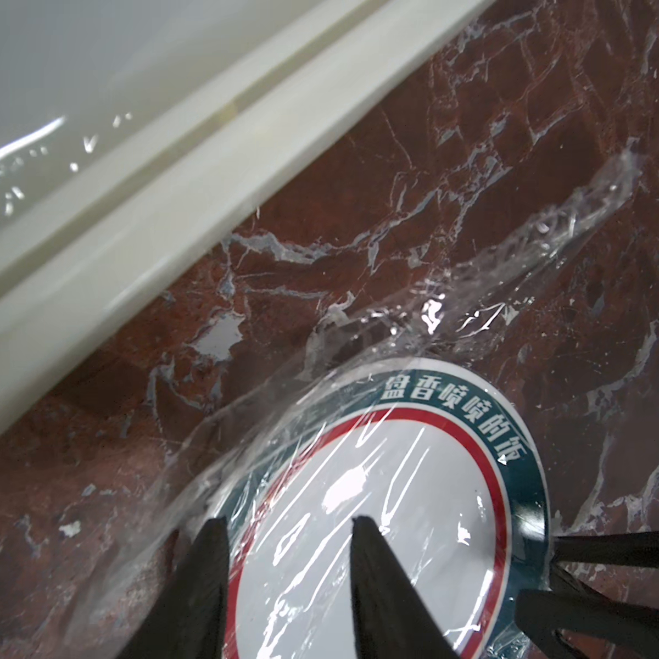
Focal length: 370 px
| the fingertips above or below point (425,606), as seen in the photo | Above. |
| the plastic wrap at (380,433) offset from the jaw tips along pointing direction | 6cm. |
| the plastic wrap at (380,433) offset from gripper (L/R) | Right by 4cm. |
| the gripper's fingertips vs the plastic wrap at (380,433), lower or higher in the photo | Lower. |
